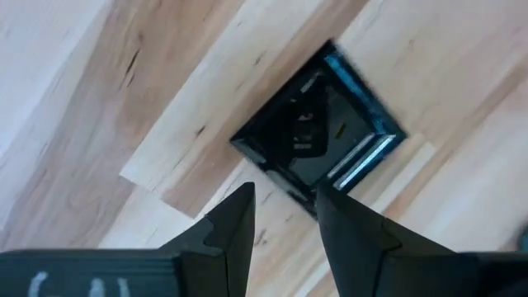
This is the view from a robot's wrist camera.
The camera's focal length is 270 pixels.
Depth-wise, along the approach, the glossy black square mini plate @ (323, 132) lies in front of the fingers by 0.8 inches.
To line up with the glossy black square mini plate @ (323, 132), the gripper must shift right.
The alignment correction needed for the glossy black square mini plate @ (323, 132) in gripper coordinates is 0.6 inches to the right and 0.9 inches up.
